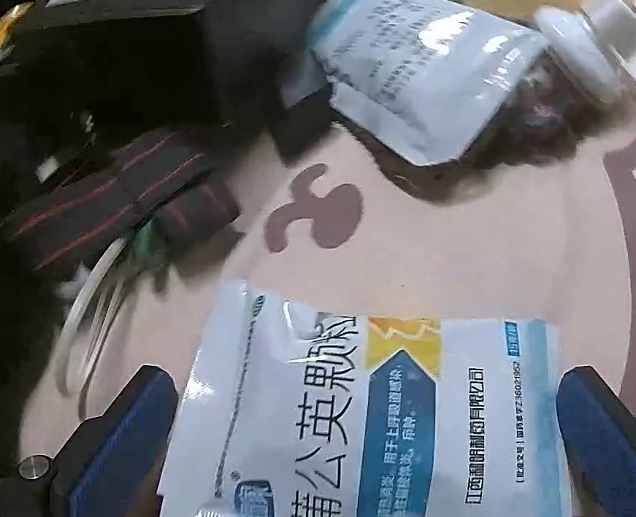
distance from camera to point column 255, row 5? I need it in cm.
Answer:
12.9 cm
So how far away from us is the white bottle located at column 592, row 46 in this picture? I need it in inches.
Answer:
5.2 in
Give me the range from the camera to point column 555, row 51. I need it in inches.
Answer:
5.3 in
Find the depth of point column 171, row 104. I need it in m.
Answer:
0.139 m
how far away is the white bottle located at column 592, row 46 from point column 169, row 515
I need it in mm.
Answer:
205 mm
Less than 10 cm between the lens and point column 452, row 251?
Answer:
nope
